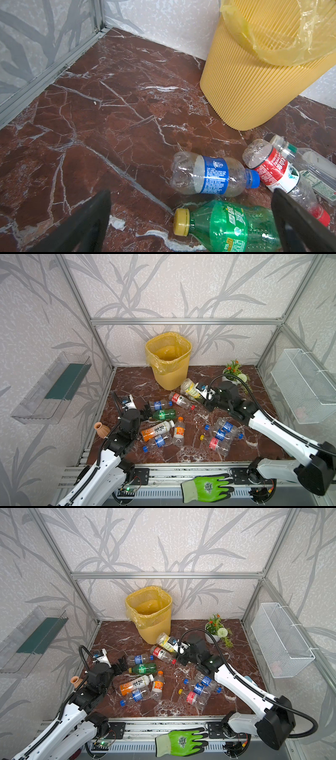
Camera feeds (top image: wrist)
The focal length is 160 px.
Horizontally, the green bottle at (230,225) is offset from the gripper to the right.
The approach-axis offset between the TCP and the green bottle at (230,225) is 6.5 cm.
